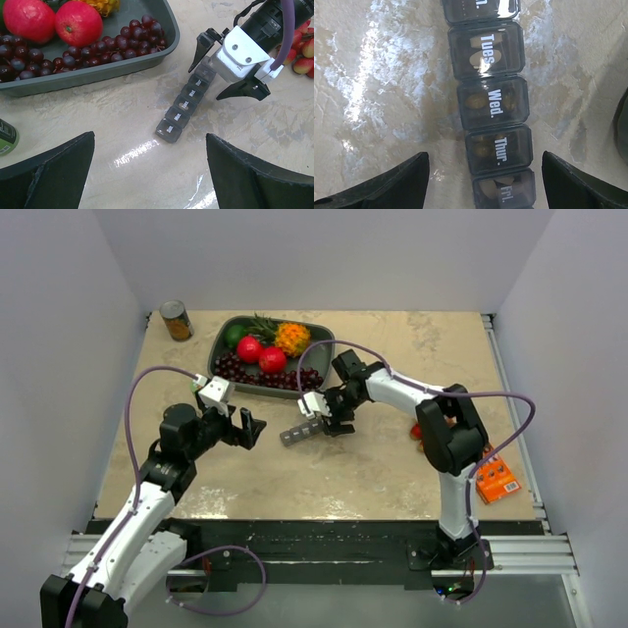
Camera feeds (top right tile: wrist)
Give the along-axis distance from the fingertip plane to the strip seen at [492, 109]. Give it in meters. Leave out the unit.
0.012
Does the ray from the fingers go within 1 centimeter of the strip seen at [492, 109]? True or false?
False
